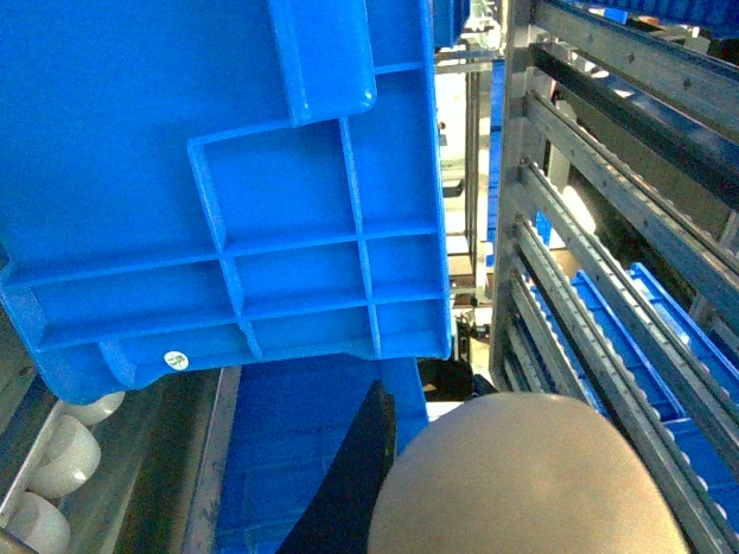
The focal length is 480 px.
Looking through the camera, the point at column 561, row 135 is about 83.7 cm away.
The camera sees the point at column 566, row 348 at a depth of 100.9 cm.
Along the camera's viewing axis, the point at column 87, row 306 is 18.8 cm out.
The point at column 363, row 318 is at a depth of 19.5 cm.
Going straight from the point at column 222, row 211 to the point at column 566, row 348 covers 97.7 cm.
